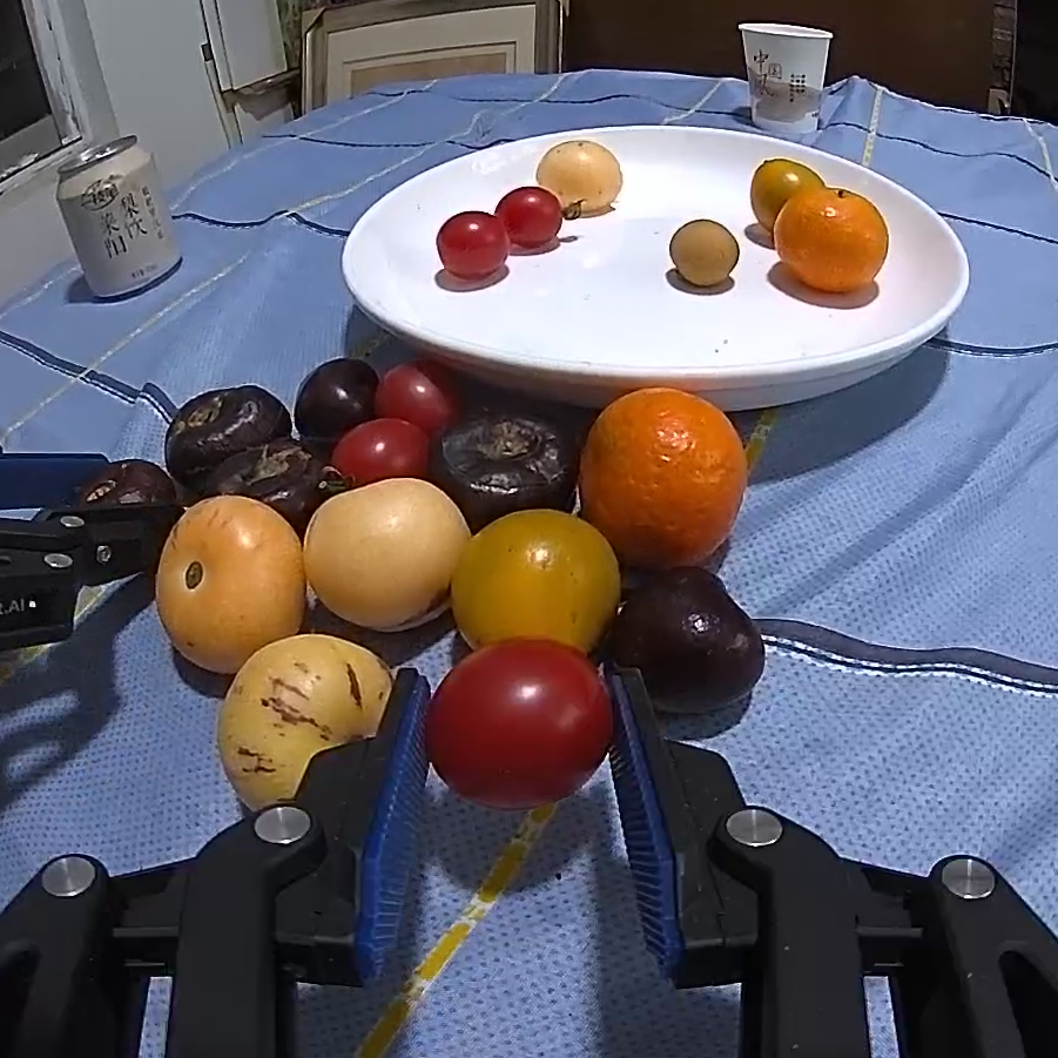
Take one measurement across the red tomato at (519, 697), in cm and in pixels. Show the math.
Physical size ≈ 2.8 cm
Edges: (519, 638), (519, 808)
Size in the image = 808 − 638 = 170 px
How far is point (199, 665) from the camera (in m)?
0.164
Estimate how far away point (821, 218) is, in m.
0.247
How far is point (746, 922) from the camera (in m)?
0.066
